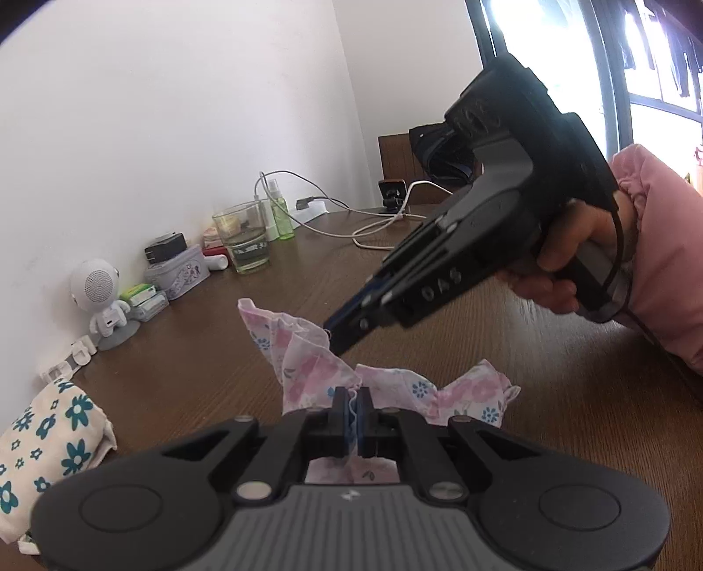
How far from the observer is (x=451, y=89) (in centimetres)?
108.5

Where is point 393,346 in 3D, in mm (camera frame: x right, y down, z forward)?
(35, 24, 270)

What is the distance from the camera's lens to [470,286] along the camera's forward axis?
0.14 m

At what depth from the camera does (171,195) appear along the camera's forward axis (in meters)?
0.54

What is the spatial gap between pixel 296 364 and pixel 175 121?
63.7 cm

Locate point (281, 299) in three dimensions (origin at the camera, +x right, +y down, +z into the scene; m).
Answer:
(-0.087, -0.022, 0.398)

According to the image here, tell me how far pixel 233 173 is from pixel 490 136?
0.69m

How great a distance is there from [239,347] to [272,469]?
0.27 meters

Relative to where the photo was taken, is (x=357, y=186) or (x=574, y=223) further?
(x=357, y=186)

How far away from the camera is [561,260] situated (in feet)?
0.49

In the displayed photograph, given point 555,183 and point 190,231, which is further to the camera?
point 190,231

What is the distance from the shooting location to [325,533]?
0.05 m

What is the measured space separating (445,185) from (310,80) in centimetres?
61.1

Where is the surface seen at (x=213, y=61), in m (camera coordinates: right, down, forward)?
(-0.332, -0.617, 0.551)

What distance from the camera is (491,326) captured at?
26.6cm

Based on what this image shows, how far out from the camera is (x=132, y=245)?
473mm

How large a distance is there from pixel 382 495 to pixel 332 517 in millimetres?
11

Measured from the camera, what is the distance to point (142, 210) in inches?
18.97

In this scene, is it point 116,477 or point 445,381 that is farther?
point 445,381

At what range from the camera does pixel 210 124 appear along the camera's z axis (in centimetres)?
59.1

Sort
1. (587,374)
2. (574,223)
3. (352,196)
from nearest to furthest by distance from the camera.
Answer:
(574,223) → (587,374) → (352,196)

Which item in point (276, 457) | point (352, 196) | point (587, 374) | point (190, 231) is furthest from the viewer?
point (352, 196)

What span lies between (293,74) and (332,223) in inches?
24.24
